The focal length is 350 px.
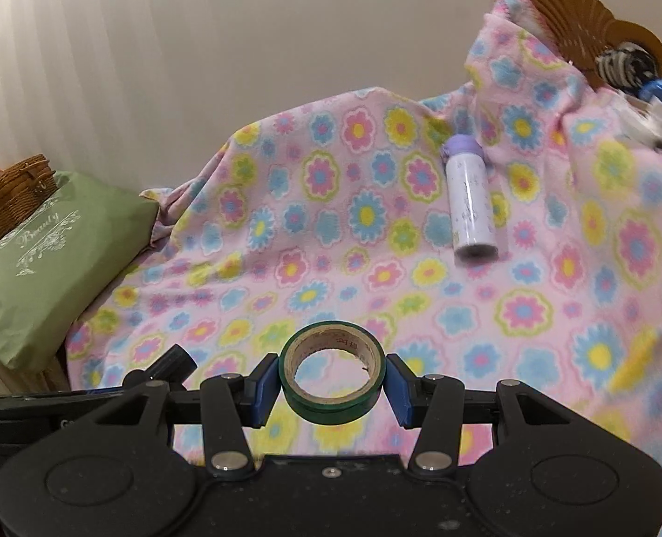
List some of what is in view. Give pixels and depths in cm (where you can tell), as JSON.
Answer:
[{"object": "green cushion", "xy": [41, 268], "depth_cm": 45.0}, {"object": "green tape roll", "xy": [332, 372], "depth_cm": 35.2}, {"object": "wicker basket", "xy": [10, 198]}]

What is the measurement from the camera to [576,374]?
9.38 inches

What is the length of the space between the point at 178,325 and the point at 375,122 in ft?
1.464

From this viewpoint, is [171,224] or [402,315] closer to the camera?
[402,315]

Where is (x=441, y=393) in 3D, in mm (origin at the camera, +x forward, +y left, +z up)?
(86, -30, -34)

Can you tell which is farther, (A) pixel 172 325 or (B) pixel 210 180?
(B) pixel 210 180

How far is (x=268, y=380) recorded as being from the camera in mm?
116

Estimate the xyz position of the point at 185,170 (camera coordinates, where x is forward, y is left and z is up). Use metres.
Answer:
(0.669, 0.305, 0.208)

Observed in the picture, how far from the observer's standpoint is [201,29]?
51.5 cm

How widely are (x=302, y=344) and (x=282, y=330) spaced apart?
0.319 meters

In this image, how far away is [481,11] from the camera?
16.34 inches

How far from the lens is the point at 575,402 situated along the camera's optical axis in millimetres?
218

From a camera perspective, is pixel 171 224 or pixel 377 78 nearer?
pixel 377 78

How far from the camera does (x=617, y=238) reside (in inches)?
9.45

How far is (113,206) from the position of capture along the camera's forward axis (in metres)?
0.607

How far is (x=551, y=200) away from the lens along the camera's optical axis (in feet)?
1.246

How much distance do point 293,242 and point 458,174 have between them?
0.922 feet

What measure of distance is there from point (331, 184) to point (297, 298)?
186 mm
